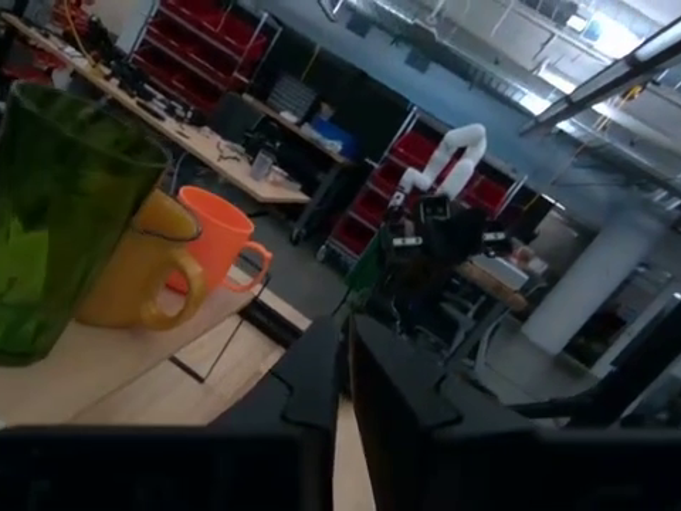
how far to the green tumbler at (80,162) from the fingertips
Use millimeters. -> 194
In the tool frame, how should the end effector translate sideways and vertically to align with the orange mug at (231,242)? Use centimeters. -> left: 8.5, down: 8.5
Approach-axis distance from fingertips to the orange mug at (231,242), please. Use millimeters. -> 344
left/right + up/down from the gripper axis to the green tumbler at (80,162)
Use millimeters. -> left: 128, up: 22
